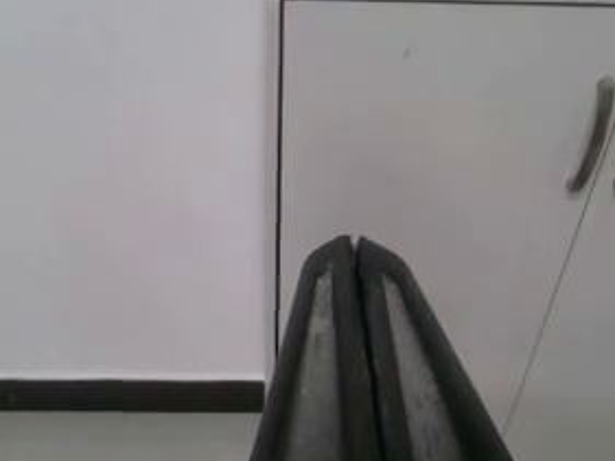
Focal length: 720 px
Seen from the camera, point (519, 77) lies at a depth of 461 millimeters.
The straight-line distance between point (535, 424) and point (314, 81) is 432 millimeters.
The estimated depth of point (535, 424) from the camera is 693 millimeters.
